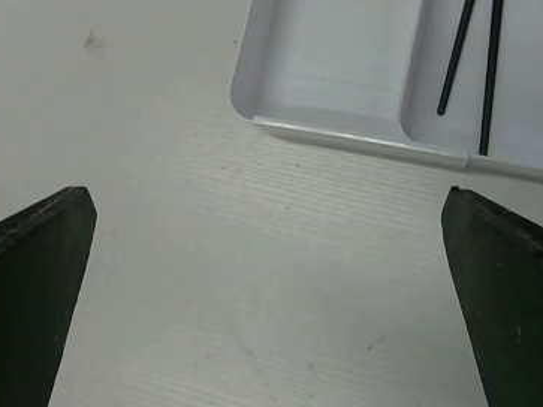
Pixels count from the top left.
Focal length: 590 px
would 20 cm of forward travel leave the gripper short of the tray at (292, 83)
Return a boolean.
False
